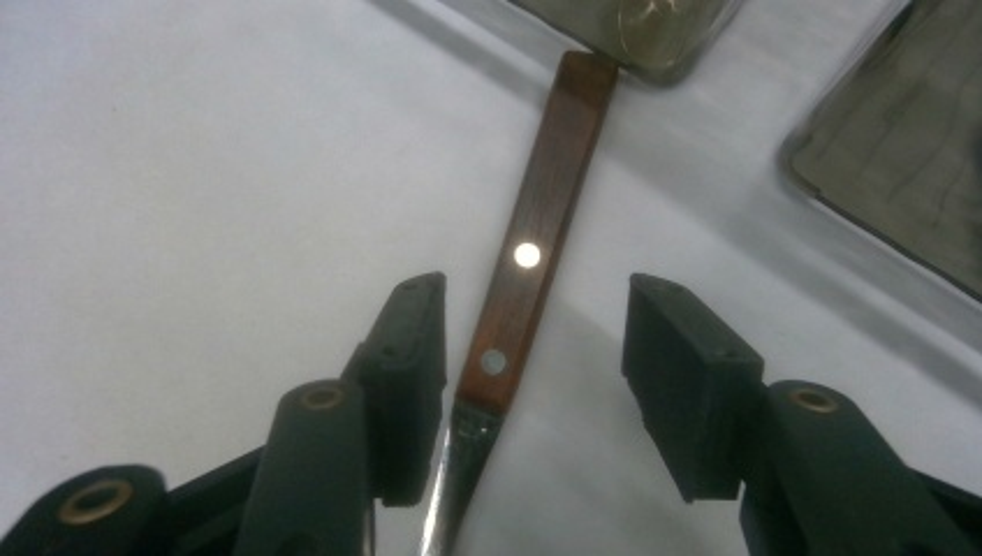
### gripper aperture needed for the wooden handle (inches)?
0.5 in

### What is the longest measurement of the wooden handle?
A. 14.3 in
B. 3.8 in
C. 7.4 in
B. 3.8 in

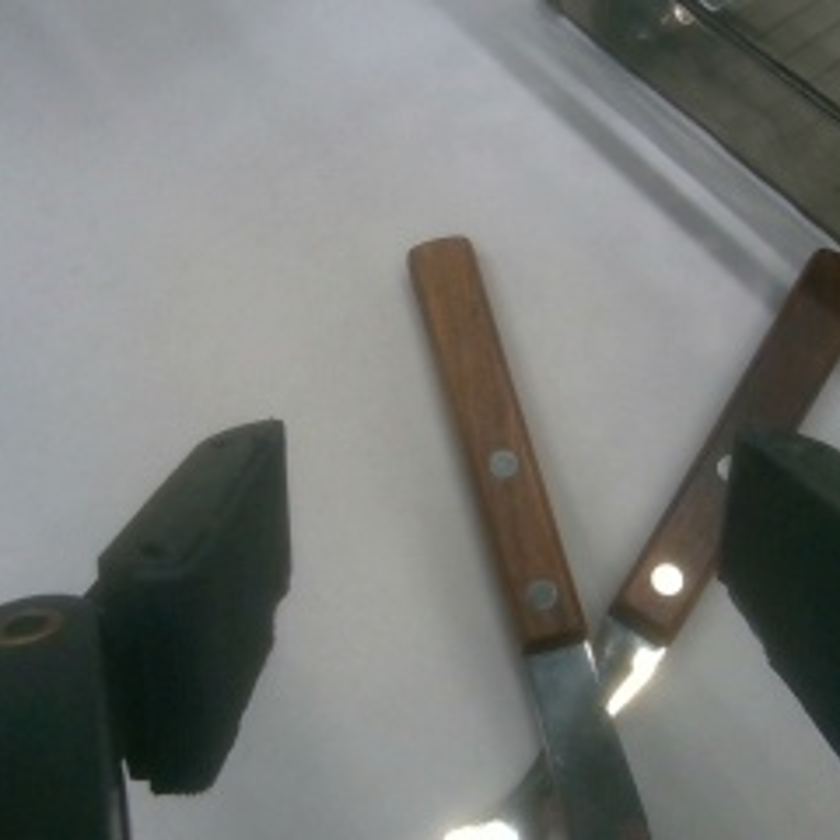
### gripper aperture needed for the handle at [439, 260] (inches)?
0.5 in

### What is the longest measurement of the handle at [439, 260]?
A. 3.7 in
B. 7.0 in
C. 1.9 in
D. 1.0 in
A. 3.7 in

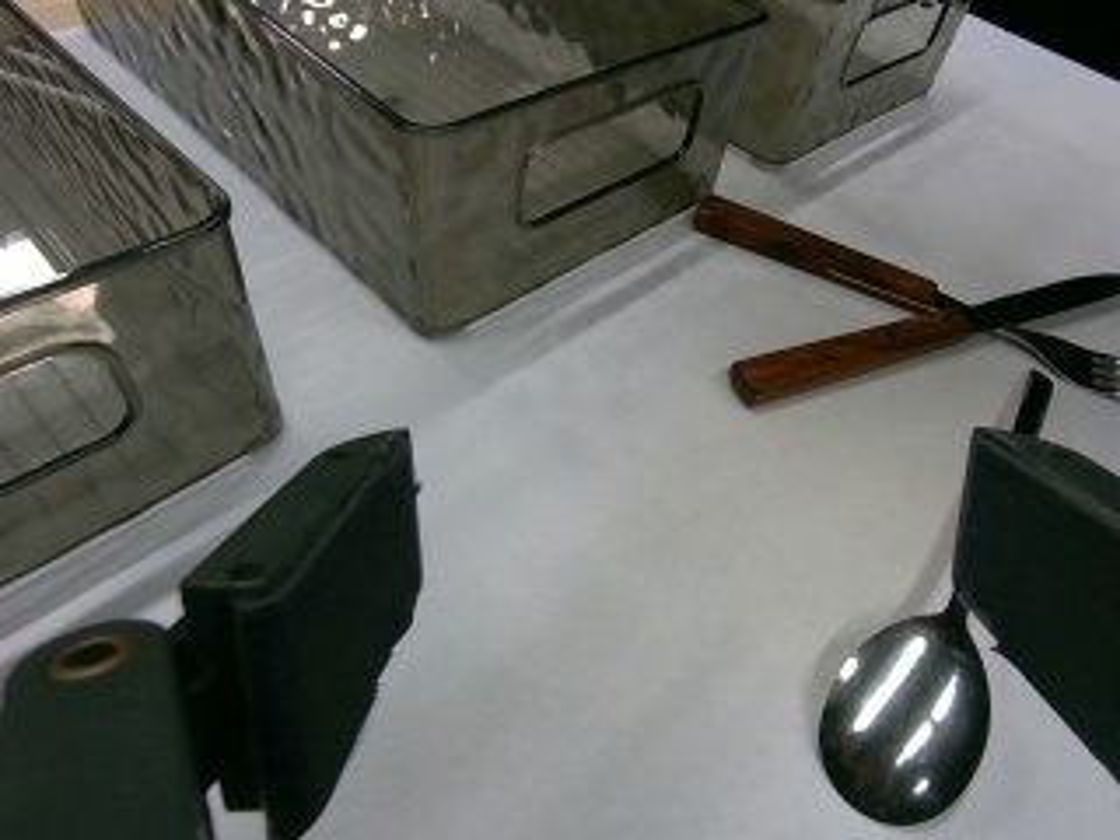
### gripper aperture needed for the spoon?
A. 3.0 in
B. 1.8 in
B. 1.8 in

